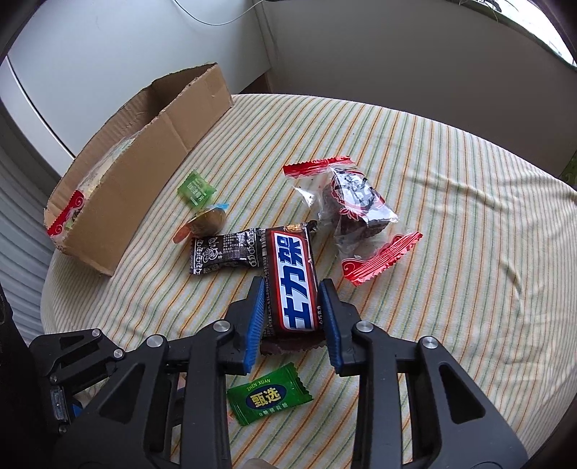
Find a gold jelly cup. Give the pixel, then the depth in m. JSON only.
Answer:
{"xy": [206, 222], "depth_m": 0.141}

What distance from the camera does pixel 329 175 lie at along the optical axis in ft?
0.432

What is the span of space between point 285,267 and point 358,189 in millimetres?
61

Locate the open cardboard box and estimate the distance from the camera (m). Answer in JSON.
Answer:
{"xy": [144, 173], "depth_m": 0.164}

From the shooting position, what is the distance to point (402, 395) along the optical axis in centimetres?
8.4

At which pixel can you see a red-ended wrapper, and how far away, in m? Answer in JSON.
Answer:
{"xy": [357, 206], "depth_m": 0.116}

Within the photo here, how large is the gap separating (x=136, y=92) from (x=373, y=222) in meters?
0.458

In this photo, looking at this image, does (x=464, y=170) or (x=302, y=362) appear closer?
(x=302, y=362)

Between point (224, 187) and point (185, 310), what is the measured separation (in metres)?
0.103

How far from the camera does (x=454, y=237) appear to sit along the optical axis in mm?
122

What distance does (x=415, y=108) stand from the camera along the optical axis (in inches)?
19.67

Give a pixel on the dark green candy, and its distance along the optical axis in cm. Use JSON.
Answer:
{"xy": [269, 397], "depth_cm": 9.2}

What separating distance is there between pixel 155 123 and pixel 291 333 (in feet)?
0.637

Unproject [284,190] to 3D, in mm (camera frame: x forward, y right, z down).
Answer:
(165, -4, -28)

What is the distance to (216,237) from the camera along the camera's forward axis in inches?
5.87

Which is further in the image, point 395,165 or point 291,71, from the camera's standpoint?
point 291,71

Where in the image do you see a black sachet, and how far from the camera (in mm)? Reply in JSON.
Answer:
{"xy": [224, 253], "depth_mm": 139}

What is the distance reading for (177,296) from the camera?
0.137 metres

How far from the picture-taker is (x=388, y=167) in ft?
0.520

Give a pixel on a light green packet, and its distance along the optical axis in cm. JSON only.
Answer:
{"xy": [197, 189], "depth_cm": 17.8}

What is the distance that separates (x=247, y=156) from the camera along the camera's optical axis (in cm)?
19.1

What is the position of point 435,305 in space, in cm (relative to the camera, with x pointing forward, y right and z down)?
(10.6, 8.7, 4.6)

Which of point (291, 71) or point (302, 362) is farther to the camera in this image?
point (291, 71)
